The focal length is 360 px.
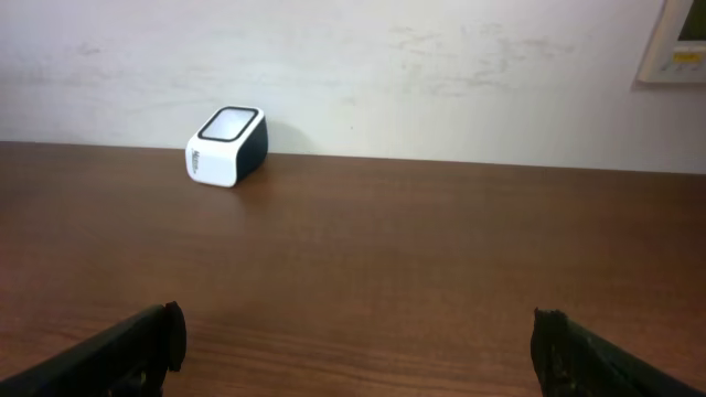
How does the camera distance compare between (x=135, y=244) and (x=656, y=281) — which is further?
(x=135, y=244)

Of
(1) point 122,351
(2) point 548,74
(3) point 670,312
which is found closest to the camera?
(1) point 122,351

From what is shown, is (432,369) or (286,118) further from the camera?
(286,118)

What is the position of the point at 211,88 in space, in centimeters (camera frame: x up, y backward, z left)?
(18.6, -61.3, 23.8)

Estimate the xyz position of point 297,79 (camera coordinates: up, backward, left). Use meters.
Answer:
(0.193, -0.588, 0.086)

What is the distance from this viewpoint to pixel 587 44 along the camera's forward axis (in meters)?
0.508

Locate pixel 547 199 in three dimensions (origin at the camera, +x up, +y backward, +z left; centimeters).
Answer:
(-0.3, -50.4, -28.0)

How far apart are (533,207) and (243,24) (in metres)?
0.508

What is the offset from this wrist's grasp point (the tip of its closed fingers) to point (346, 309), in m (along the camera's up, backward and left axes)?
(-0.067, -0.231, 0.002)

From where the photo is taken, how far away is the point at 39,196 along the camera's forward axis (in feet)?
1.696

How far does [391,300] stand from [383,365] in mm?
70

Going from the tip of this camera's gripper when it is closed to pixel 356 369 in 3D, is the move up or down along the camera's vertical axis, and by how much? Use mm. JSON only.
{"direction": "down", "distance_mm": 97}

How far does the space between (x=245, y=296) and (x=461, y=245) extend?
24.1 centimetres

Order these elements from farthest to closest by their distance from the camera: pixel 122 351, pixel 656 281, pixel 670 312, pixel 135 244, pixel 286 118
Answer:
pixel 286 118
pixel 135 244
pixel 656 281
pixel 670 312
pixel 122 351

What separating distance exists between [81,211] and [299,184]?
0.972 ft

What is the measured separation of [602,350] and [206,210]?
0.476m

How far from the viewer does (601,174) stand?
1.879 feet

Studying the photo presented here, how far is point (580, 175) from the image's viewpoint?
56.9 centimetres

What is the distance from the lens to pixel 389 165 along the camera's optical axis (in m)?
0.604

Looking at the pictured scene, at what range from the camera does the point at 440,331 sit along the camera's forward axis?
303 mm

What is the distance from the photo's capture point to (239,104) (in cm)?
62.0

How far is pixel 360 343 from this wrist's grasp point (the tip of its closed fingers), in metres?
0.216

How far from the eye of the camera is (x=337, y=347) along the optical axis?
0.948 feet

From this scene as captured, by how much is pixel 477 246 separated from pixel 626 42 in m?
0.380

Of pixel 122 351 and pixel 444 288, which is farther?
pixel 444 288

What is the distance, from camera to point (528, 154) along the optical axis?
59.7 cm

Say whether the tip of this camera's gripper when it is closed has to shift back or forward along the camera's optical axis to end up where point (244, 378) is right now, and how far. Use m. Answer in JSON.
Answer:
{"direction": "forward", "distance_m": 0.171}
